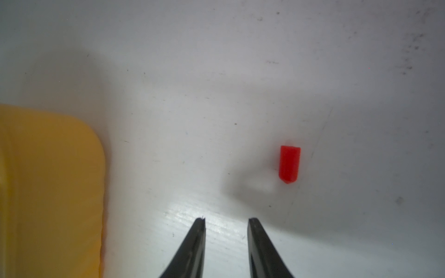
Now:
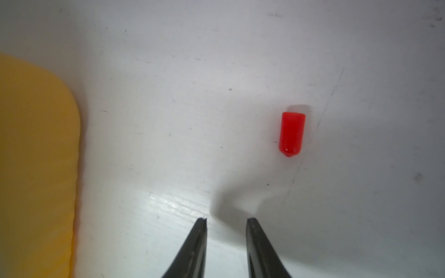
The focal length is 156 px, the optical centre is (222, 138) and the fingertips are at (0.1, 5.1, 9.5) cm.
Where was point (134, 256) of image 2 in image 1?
[151, 270]
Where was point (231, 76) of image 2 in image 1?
[236, 113]
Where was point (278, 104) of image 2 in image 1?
[277, 137]
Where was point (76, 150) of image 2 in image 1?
[102, 184]
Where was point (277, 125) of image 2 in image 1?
[277, 155]
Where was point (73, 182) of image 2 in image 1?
[100, 214]
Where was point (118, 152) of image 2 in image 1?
[138, 177]
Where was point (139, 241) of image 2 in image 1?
[156, 256]
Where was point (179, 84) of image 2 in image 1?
[191, 119]
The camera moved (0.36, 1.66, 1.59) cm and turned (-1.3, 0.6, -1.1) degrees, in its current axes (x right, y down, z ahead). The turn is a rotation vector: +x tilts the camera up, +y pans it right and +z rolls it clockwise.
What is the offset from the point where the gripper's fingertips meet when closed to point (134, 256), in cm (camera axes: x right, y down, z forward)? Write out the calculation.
In image 1: (151, 270)
Lens distortion: small
Without the rotation = (151, 270) rotated by (1.3, -0.6, 1.1) degrees = (148, 263)
Disparity in x = 148 - 134 = 14 px
Pixels from centre = 148 - 222 = -74 px
Depth = (focal length * move right - pixels from centre * move ahead) / disparity = (156 * 0.36 - (-74) * 1.59) / 14 = (56.16 - (-117.66)) / 14 = 173.82 / 14 = 12.4 cm
Right of the camera ≈ -7.1 cm
Down from the camera ≈ 8.8 cm
Offset = (right, down, depth) - fingertips = (-7.1, 8.8, 12.4) - (0.1, 5.1, 9.5) = (-7.2, 3.7, 2.9) cm
Between the fingers? no
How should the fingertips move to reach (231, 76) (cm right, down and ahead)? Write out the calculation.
In image 1: (236, 113)
Lens distortion: small, but non-square pixels can throw off triangulation
Estimated depth ≈ 9.8 cm
Right of the camera ≈ 0.6 cm
Down from the camera ≈ -3.6 cm
Offset = (right, down, depth) - fingertips = (0.6, -3.6, 9.8) - (0.1, 5.1, 9.5) = (0.5, -8.7, 0.3) cm
Between the fingers? no
